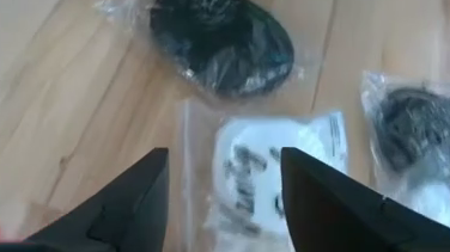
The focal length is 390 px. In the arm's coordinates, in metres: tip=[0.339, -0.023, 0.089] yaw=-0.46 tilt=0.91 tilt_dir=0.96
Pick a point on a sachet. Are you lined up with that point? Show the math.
Sachet: at (271, 179)
Where the gripper would land if lowered straight down: (179, 238)
Offset right in the picture ≈ 0.041 m
Offset up in the picture ≈ 0.024 m
Picture right, in the arm's axes = (cos(yaw), sin(yaw)) = (cos(-0.46), sin(-0.46)) = (0.896, -0.444)
Picture up, in the arm's axes = (-sin(yaw), cos(yaw)) = (0.444, 0.896)
Move = offset right × picture right + offset up × picture up = 0.041 × (0.896, -0.444) + 0.024 × (0.444, 0.896) = (0.047, 0.003) m
Target = tip + move = (0.339, -0.023) + (0.047, 0.003) = (0.386, -0.020) m
Distance to move = √(0.047² + 0.003²) = 0.047 m
Lined up (within 0.02 m)? 0.047 ≥ 0.02, so no
